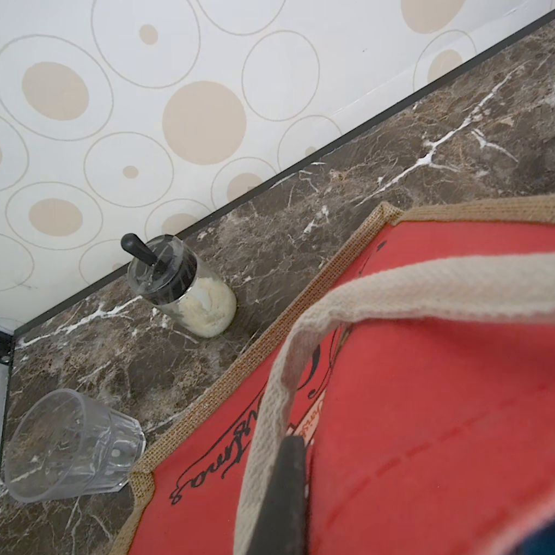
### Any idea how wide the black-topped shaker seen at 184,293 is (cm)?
6.0

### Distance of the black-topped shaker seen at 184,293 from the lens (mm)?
354

